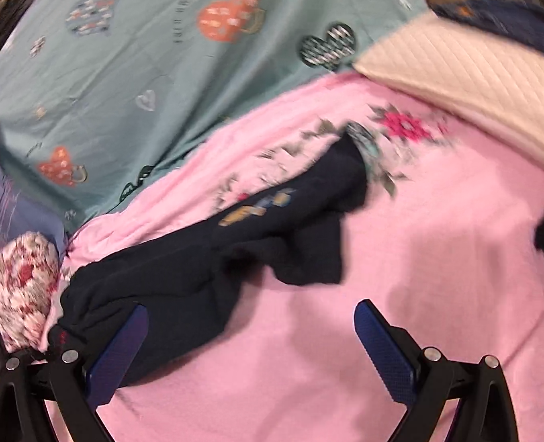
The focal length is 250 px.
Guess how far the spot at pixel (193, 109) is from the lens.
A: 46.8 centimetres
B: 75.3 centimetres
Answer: A
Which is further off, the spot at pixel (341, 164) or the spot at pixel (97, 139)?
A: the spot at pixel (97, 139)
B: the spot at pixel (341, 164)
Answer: A
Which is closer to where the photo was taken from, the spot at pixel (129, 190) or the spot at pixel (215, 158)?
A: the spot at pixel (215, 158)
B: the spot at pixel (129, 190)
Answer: A
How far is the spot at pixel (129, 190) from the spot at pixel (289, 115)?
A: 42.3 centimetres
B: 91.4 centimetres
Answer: A
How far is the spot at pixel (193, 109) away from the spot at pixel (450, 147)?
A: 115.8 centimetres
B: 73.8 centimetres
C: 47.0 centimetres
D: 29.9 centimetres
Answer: C
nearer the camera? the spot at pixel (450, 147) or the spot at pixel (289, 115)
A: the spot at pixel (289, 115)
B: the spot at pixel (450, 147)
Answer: B
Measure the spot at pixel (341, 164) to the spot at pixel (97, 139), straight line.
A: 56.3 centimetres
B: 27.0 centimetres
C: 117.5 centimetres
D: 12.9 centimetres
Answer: A
